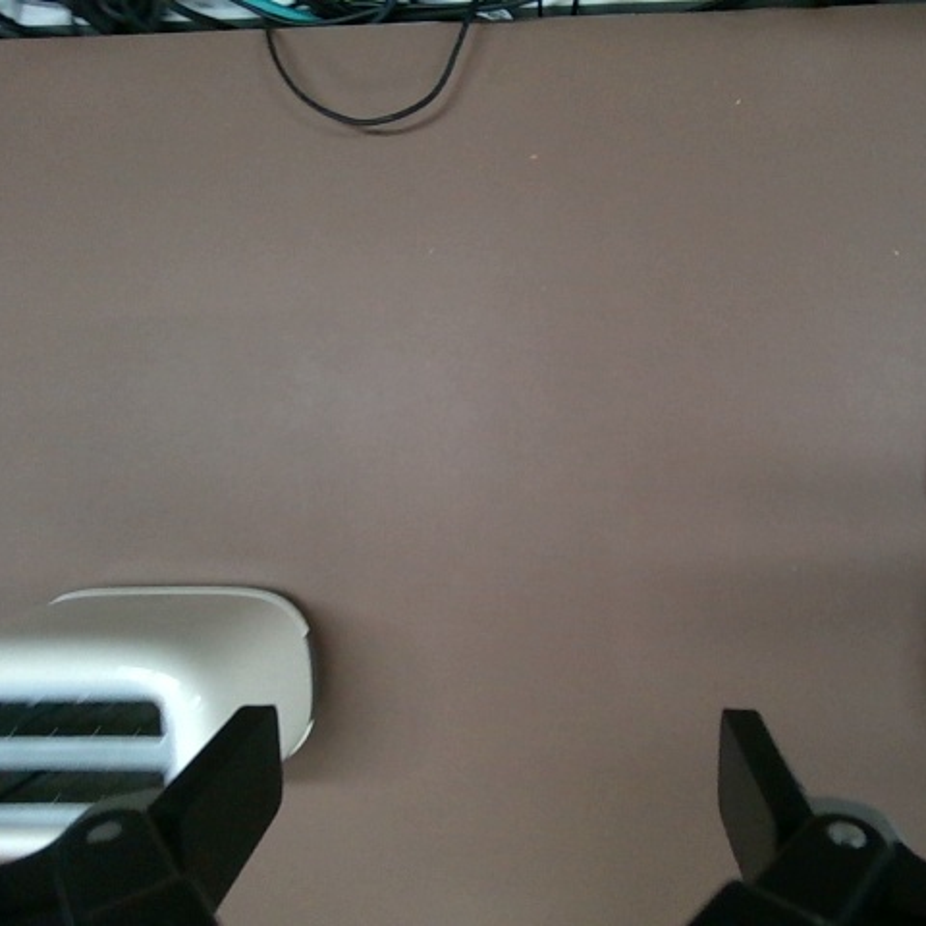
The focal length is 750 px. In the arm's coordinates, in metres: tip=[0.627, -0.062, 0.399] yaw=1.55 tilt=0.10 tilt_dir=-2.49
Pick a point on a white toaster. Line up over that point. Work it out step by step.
White toaster: pixel (118, 705)
Spot straight below the gripper: (567, 546)
Error right in the image ≈ -0.282 m
Error up in the image ≈ -0.084 m
Image right, in the arm's axes = (cos(yaw), sin(yaw)) = (cos(1.55), sin(1.55)) = (0.021, 1.000)
Image up, in the arm's axes = (-sin(yaw), cos(yaw)) = (-1.000, 0.021)
Move = error right × image right + error up × image up = -0.282 × (0.021, 1.000) + (-0.084) × (-1.000, 0.021) = (0.078, -0.284) m
Target = tip + move = (0.627, -0.062) + (0.078, -0.284) = (0.705, -0.346) m
Length of the move = √(0.078² + (-0.284)²) = 0.295 m
Lined up before the move (within 0.02 m)? 0.295 ≥ 0.02, so no
